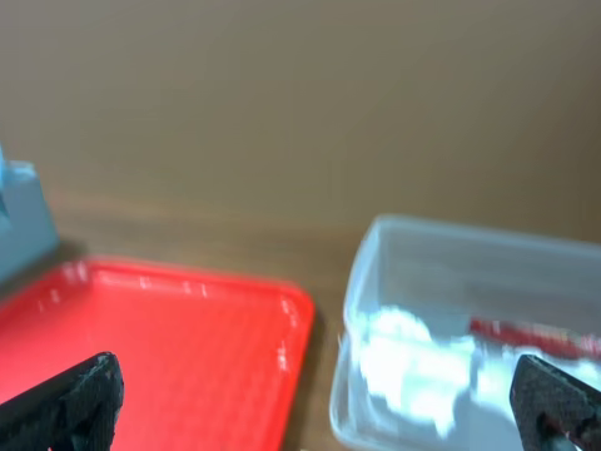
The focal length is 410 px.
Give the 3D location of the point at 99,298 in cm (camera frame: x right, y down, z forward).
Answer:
(-21.6, 7.9, 44.6)

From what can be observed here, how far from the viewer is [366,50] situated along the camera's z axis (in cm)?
52.9

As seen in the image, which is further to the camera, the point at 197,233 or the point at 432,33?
the point at 197,233

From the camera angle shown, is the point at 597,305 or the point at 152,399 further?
the point at 597,305

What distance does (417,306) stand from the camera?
430 millimetres

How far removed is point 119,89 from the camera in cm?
63.3

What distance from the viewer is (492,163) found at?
1.796 ft

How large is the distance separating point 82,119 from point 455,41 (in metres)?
0.578

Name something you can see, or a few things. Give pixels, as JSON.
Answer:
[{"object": "clear tub", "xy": [485, 271]}]

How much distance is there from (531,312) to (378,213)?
26.5 centimetres

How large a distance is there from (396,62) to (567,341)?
0.380m

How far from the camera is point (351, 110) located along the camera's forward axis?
0.565 metres

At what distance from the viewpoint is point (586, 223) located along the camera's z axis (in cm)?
54.8

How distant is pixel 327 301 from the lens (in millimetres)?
450

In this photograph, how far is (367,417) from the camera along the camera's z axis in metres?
0.307

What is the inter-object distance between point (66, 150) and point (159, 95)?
21.2 centimetres

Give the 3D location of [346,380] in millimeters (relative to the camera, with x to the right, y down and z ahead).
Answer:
(39, 129, 339)

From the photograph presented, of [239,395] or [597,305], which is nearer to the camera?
[239,395]
